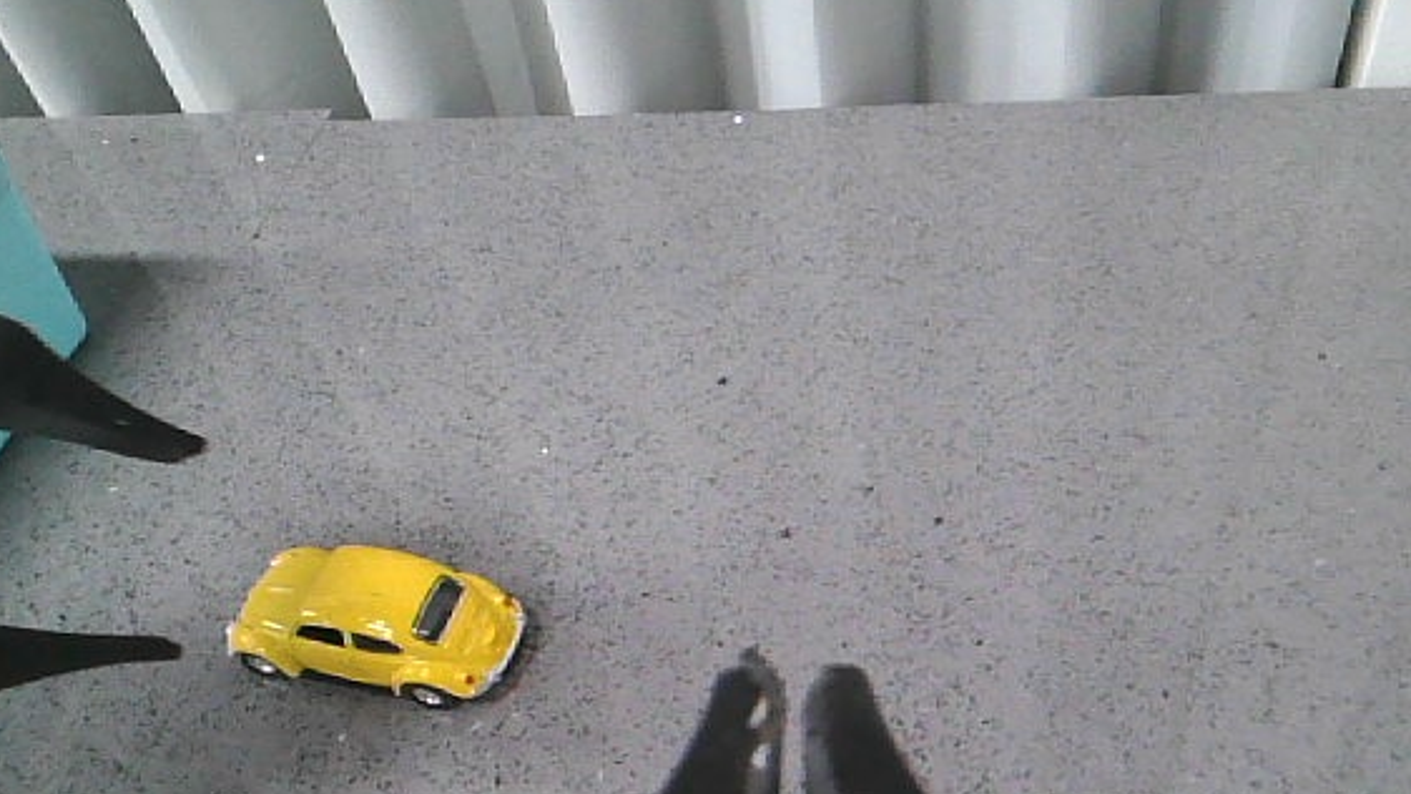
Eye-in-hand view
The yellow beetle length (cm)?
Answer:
10.3
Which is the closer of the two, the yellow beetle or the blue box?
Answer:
yellow beetle
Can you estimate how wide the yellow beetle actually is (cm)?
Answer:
4.7
